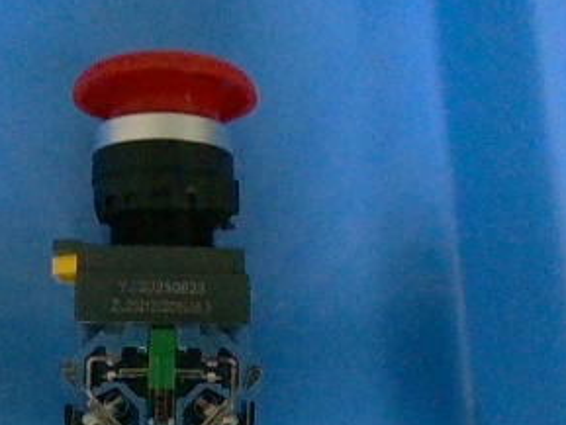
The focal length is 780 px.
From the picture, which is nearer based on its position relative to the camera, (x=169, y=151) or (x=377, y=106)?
(x=169, y=151)

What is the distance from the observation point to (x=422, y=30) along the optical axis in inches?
7.96

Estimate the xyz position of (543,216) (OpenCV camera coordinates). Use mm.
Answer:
(52, 1, 166)

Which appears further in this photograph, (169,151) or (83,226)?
(83,226)

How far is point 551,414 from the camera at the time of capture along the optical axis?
0.515 feet

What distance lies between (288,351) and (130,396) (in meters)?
0.047

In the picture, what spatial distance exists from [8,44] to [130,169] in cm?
6.0

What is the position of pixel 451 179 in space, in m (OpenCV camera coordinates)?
(0.039, -0.008, 0.190)

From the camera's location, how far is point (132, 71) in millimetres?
146

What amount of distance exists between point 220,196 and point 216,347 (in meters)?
0.029

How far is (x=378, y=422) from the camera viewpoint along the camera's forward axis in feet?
0.561

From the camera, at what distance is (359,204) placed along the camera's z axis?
0.610ft

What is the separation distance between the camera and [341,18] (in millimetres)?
199

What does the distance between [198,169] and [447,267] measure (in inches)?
2.70

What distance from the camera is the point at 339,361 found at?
174mm

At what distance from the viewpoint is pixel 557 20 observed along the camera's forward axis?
17.6 cm

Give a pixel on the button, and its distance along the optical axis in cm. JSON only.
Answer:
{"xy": [155, 283], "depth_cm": 13.9}

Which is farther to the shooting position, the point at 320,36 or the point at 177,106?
the point at 320,36
